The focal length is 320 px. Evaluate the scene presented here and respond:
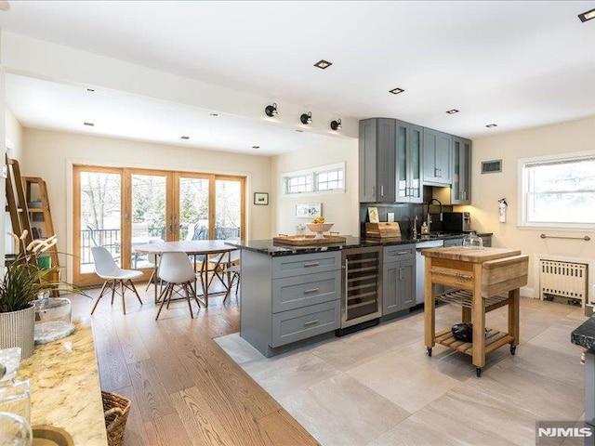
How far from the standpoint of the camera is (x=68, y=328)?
1.44m

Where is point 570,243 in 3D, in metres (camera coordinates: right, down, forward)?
(3.67, 0.28, 4.29)

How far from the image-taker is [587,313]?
9.28 ft

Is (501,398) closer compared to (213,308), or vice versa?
(501,398)

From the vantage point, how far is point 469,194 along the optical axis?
17.4 ft

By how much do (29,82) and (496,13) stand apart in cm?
396

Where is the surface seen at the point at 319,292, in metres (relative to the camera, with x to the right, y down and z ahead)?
(0.20, 0.64, 2.97)

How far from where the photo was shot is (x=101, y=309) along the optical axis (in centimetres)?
401

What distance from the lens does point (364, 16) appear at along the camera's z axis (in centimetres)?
204

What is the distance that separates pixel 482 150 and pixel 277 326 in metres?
4.51

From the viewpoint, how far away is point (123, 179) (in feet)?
17.9

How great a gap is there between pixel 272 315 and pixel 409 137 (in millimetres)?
3103

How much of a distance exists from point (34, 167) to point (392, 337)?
5.41 m

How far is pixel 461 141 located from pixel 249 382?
4.80 meters

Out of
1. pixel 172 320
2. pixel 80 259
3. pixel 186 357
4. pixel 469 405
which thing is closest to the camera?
pixel 469 405

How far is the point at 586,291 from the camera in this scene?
4.09 metres

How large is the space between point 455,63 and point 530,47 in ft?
1.68

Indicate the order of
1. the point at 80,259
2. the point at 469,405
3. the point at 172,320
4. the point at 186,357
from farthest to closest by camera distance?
the point at 80,259, the point at 172,320, the point at 186,357, the point at 469,405

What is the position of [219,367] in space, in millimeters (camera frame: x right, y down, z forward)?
(-621, 1157, 2557)

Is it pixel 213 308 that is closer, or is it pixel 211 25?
pixel 211 25

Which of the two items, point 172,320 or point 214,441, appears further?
point 172,320

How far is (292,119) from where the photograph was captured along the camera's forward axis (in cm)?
372

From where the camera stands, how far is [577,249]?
4.22m
